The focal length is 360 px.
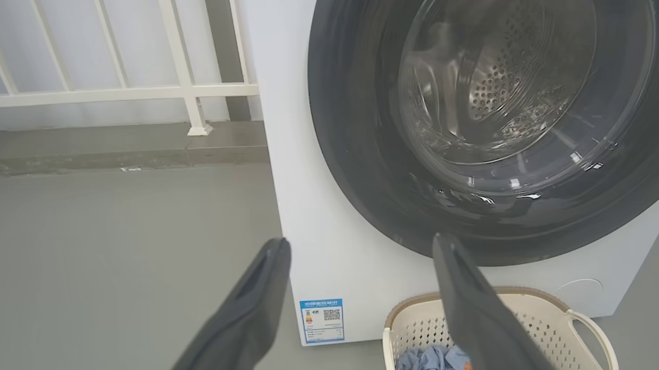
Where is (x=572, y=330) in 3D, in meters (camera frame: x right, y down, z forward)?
(0.347, 0.212, 0.487)

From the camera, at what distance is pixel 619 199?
426mm

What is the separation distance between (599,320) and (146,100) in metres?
1.349

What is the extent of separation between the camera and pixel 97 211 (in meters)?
1.008

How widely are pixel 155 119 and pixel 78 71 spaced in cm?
24.3

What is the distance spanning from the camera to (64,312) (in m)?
0.727

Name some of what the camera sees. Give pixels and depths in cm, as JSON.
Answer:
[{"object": "door", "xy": [357, 145], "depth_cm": 39.5}]

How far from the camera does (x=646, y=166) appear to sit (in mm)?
402

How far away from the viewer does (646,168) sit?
0.403 m

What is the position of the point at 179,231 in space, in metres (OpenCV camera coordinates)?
(-0.361, 0.113, 0.926)

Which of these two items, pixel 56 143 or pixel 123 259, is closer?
pixel 123 259

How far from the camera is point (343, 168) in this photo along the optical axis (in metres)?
0.405

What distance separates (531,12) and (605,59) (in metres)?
0.111

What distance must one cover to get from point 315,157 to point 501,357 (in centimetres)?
36.9

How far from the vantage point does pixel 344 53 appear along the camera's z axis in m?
0.343

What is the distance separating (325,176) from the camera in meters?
0.442

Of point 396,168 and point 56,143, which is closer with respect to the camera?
point 396,168

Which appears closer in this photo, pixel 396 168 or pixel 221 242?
pixel 396 168
